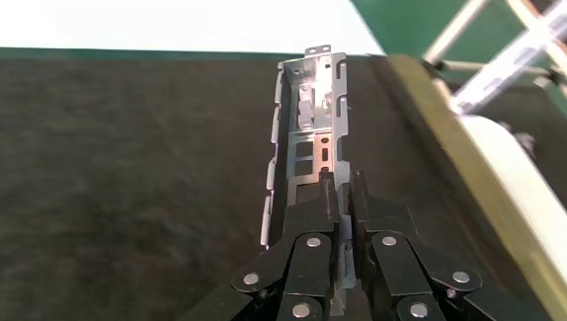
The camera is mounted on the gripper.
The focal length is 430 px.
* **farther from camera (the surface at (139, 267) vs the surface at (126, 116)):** the surface at (126, 116)
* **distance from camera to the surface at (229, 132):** 25.6 cm
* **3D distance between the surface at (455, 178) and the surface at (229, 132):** 17.3 cm
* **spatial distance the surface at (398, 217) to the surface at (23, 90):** 19.2 cm
